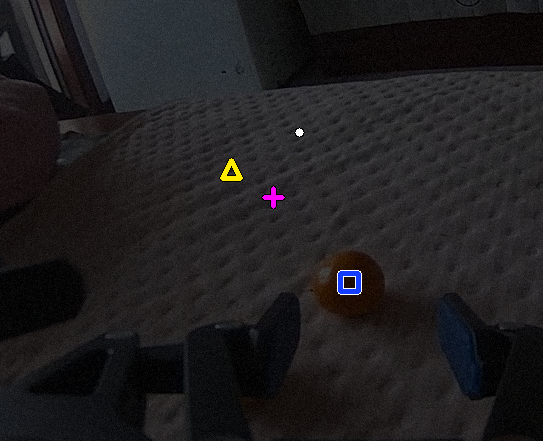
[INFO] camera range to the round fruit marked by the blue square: 22.9 centimeters
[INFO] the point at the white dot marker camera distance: 43.3 centimeters
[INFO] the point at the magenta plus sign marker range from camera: 35.8 centimeters
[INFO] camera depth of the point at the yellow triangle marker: 41.7 centimeters
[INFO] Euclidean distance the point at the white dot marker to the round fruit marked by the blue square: 23.0 centimeters
